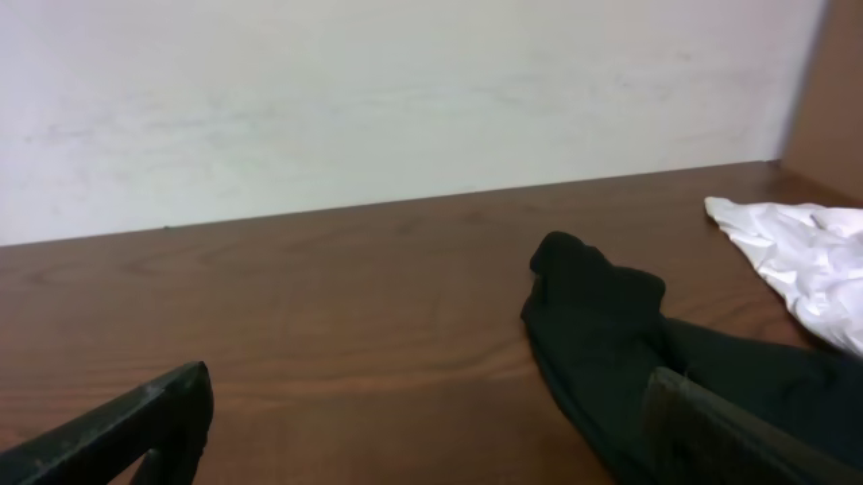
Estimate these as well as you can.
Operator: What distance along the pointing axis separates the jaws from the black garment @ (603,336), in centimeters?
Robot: Roughly 18.2 centimeters.
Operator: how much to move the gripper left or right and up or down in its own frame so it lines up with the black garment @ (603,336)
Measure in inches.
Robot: Right: 4.8 inches and down: 4.7 inches.
